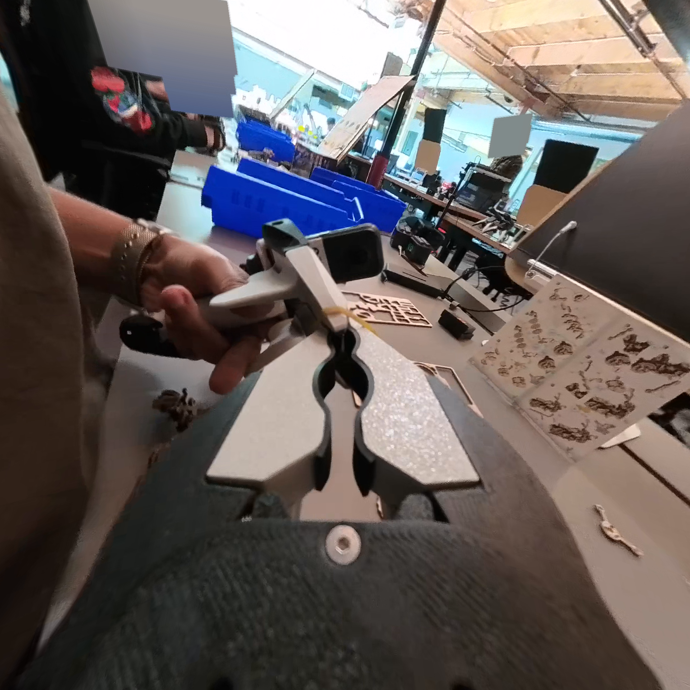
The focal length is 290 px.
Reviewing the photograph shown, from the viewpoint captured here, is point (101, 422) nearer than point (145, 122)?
Yes

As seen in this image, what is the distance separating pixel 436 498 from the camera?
61mm

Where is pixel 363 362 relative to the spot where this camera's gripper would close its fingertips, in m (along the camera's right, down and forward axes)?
(0.006, 0.021, -0.051)

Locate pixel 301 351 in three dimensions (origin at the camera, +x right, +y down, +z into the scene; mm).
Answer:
(-16, 2, 106)

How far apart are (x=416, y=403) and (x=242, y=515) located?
5.2 cm

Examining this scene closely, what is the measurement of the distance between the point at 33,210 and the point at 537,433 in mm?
479

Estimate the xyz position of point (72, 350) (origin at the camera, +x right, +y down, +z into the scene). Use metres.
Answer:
(-0.144, 0.003, 0.153)

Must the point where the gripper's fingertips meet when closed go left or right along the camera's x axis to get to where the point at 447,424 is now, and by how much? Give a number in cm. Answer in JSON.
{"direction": "right", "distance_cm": 2.7}

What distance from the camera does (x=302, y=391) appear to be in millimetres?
87

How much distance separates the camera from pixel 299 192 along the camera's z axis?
2.293 feet

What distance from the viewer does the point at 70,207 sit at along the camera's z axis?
0.213 m

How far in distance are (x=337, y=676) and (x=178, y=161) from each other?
3.613 feet

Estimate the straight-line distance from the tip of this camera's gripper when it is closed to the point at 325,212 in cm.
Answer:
45.5

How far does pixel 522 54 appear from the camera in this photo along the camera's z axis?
4938mm

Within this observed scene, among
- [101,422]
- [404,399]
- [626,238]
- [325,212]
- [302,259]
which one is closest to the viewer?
[404,399]

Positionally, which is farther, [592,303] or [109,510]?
[592,303]

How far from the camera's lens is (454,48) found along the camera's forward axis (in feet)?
16.339

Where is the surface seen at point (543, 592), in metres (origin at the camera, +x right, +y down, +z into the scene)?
(0.030, 0.038, 0.044)

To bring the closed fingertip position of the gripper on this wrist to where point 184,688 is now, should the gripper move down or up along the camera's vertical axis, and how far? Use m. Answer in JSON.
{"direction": "down", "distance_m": 0.058}

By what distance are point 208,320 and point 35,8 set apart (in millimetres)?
1121

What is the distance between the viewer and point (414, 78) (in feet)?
3.661

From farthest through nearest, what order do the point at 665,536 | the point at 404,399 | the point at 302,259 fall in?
1. the point at 665,536
2. the point at 302,259
3. the point at 404,399

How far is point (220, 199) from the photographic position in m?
0.524

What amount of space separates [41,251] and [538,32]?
734.9 cm

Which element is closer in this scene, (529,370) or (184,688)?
(184,688)

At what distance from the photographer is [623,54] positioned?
4.049m

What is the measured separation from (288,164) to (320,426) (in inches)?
62.14
